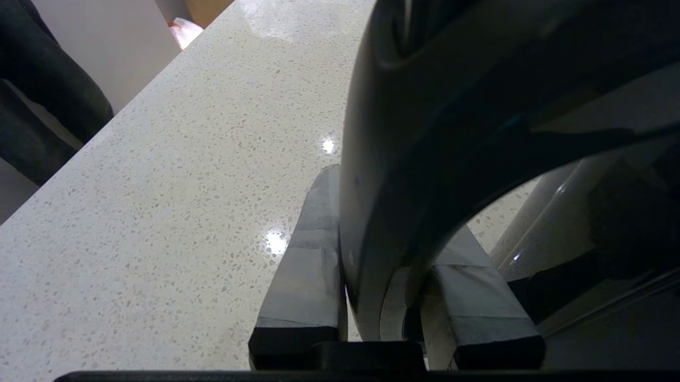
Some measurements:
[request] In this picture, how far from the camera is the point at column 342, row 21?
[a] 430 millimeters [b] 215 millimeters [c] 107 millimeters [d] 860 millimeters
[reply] a
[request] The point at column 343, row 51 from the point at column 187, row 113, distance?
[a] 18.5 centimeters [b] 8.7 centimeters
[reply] a
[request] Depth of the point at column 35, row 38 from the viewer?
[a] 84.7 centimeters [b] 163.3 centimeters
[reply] a
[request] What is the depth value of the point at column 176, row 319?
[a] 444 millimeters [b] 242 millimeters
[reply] b
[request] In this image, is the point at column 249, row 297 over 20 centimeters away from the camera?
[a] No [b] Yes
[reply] b
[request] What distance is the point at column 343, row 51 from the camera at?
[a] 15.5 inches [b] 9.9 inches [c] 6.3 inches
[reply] a
